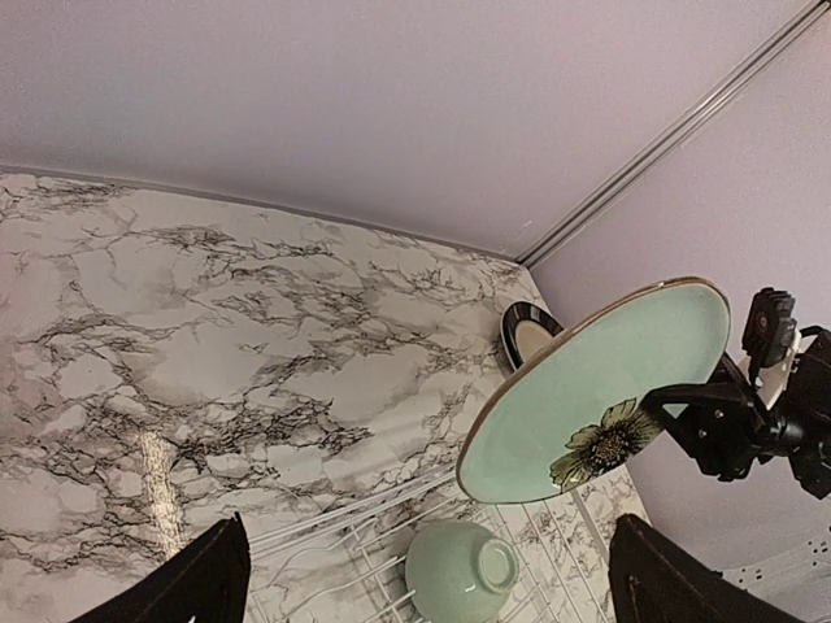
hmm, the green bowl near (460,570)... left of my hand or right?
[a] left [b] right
b

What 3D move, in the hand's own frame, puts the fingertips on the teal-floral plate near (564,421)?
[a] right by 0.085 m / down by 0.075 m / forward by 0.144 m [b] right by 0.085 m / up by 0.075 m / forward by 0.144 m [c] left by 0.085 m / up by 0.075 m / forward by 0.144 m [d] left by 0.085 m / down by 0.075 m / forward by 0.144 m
a

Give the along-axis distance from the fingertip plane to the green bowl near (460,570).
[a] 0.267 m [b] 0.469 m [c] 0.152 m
c

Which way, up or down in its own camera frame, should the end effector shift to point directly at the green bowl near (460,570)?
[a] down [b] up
a

